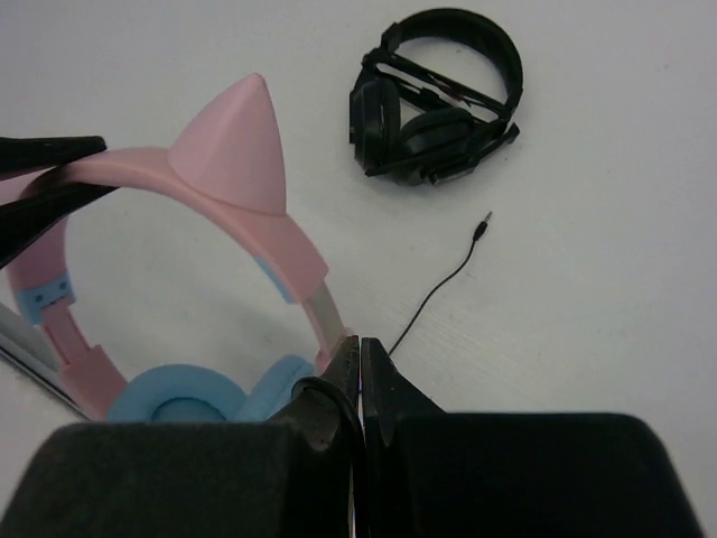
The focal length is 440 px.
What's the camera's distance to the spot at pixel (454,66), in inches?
18.8 inches
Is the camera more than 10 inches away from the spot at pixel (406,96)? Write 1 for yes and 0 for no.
1
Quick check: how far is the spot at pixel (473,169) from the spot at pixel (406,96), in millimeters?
111 millimeters
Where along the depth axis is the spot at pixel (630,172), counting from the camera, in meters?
0.442 meters
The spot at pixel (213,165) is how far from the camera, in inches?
6.3 inches
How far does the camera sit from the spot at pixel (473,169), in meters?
0.422 meters
